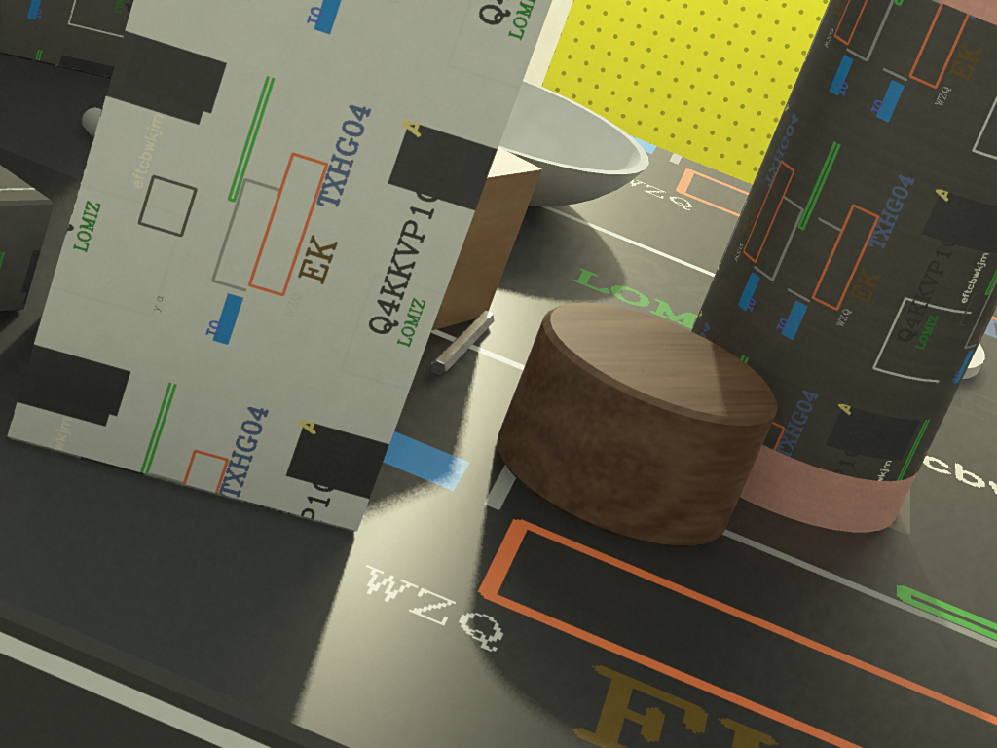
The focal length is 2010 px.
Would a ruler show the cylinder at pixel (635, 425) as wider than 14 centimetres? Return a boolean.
false
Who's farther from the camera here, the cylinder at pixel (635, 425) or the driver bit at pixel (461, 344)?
the driver bit
